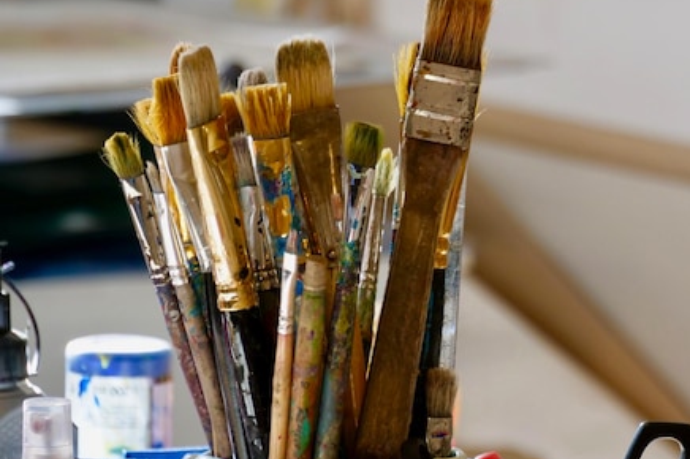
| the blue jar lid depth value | 1323 mm |
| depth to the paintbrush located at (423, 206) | 1064 mm |
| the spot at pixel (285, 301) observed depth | 1062 mm |
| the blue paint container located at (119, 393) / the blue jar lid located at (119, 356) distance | 22 mm |
